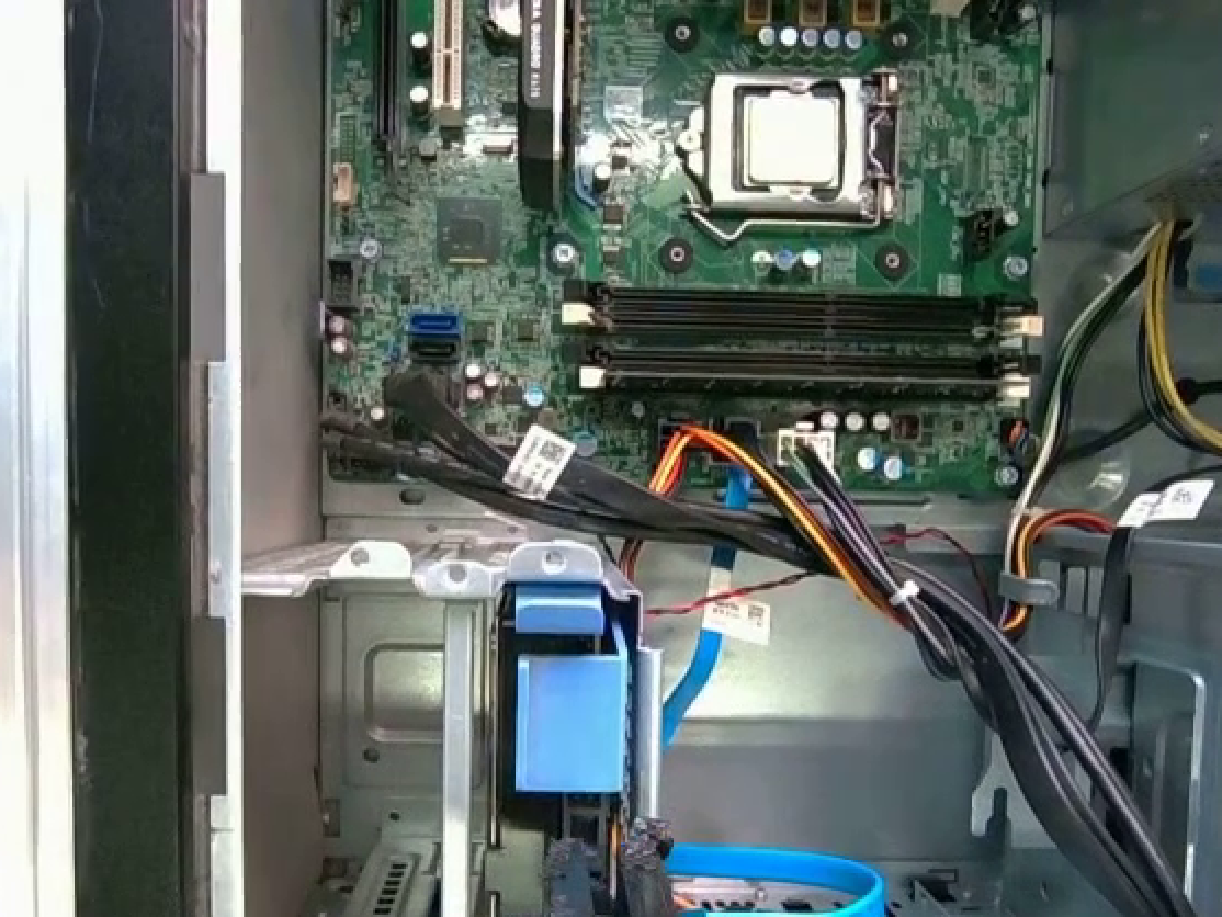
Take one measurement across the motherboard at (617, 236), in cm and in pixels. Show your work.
Real size: about 24.2 cm
Edge pixels: (330, 229), (1032, 248)
Apparent size = sqrt((1032 - 330)^2 + (248 - 229)^2) = 702 px
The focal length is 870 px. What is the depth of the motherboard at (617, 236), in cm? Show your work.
Distance from the camera = focal length * real size / apparent size = 870 * 24.2 / 702 = 30.0 cm
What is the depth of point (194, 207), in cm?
14.5
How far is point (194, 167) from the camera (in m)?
0.146
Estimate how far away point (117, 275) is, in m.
0.141
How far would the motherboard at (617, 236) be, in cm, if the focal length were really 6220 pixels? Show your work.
Distance from the camera = focal length * real size / apparent size = 6220 * 24.2 / 702 = 214.4 cm
